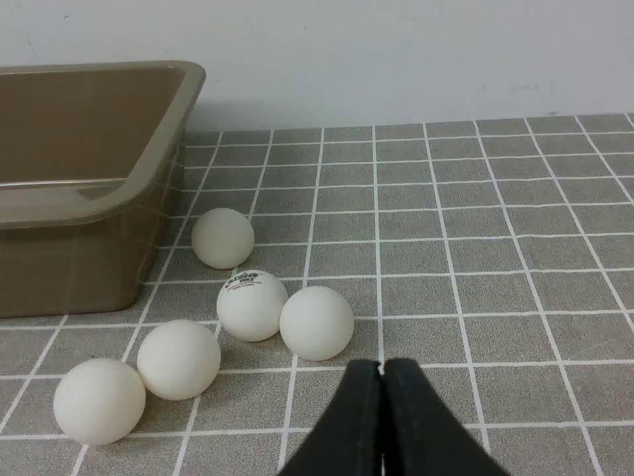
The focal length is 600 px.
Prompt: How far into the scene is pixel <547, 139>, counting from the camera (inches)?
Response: I'd say 20.6 inches.

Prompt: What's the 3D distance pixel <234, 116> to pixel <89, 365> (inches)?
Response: They're about 13.2 inches apart.

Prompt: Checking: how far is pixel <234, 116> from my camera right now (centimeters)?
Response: 57.8 centimeters.

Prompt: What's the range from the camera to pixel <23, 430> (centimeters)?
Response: Close to 31.2 centimeters.

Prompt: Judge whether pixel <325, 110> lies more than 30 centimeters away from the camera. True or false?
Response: true

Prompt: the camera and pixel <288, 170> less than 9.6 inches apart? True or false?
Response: false

